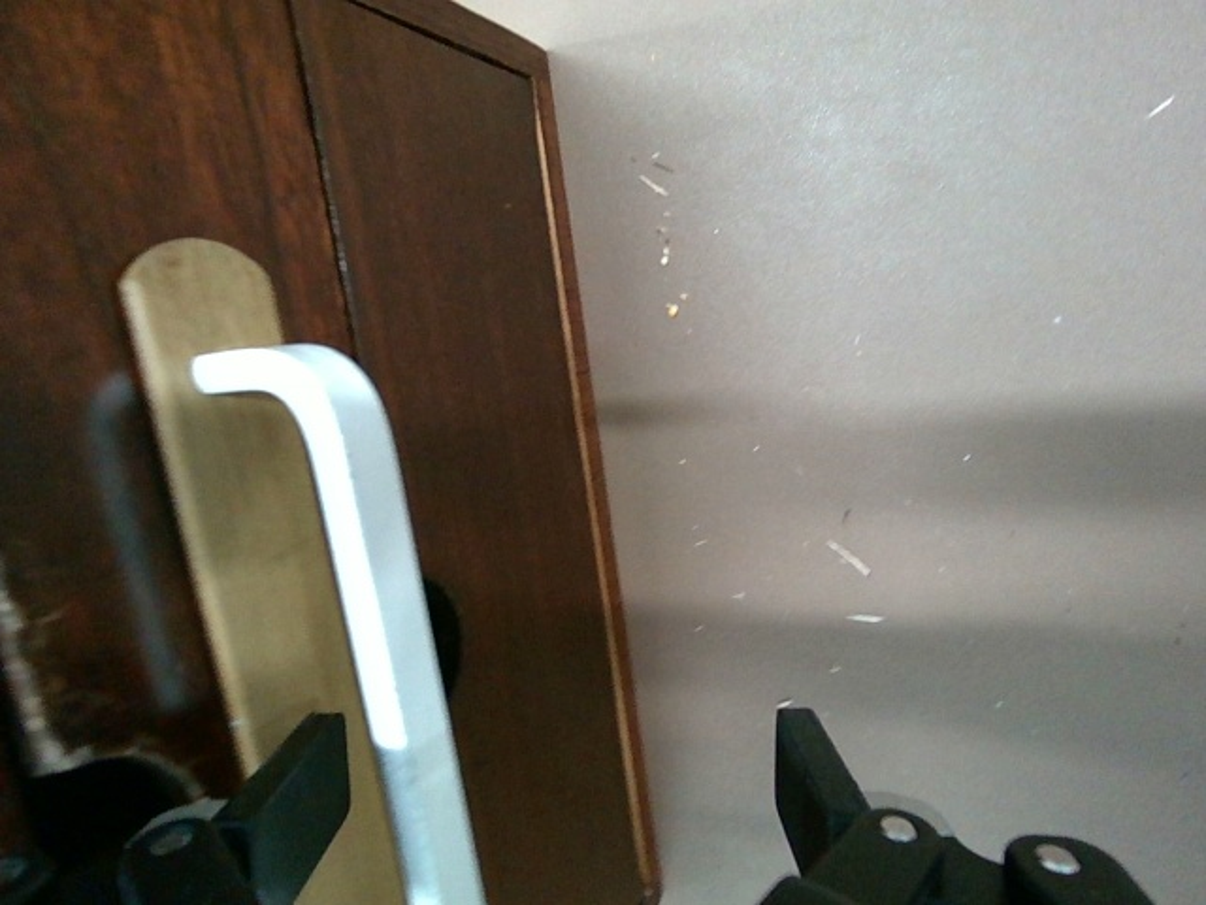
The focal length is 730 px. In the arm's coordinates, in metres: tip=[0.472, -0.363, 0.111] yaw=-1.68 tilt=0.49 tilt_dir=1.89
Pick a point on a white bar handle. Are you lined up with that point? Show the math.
White bar handle: pixel (358, 604)
Going straight down, the gripper lands at: (720, 547)
Error right in the picture ≈ -0.018 m
Error up in the picture ≈ 0.046 m (measured parallel to the ground, though from here the point appears below the landing spot)
Picture right, in the arm's axes = (cos(yaw), sin(yaw)) = (cos(-1.68), sin(-1.68)) = (-0.109, -0.994)
Picture up, in the arm's axes = (-sin(yaw), cos(yaw)) = (0.994, -0.109)
Move = error right · picture right + error up · picture up = -0.018 · (-0.109, -0.994) + 0.046 · (0.994, -0.109) = (0.048, 0.013) m
Goal = tip + move = (0.472, -0.363) + (0.048, 0.013) = (0.520, -0.350) m
Distance to move = √(0.048² + 0.013²) = 0.050 m
Lined up (within 0.02 m)? 0.050 ≥ 0.02, so no
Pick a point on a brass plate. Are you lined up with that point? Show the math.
Brass plate: pixel (210, 549)
Going straight down, the gripper lands at: (720, 547)
Error right in the picture ≈ -0.048 m
Error up in the picture ≈ 0.054 m
Picture right, in the arm's axes = (cos(yaw), sin(yaw)) = (cos(-1.68), sin(-1.68)) = (-0.109, -0.994)
Picture up, in the arm's axes = (-sin(yaw), cos(yaw)) = (0.994, -0.109)
Move = error right · picture right + error up · picture up = -0.048 · (-0.109, -0.994) + 0.054 · (0.994, -0.109) = (0.059, 0.042) m
Goal = tip + move = (0.472, -0.363) + (0.059, 0.042) = (0.531, -0.321) m
Distance to move = √(0.059² + 0.042²) = 0.072 m
Lined up (within 0.02 m)? 0.072 ≥ 0.02, so no
